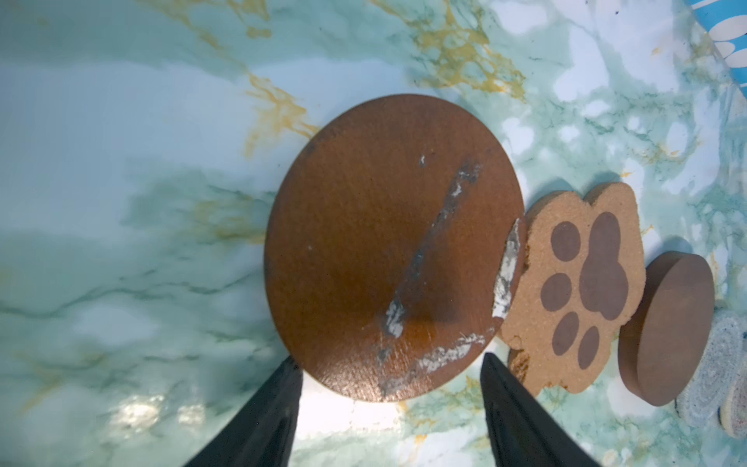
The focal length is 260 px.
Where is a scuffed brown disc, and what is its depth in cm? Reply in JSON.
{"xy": [398, 208], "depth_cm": 10.2}
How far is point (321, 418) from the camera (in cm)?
10.9
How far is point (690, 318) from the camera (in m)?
0.206
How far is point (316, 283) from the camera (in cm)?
9.2
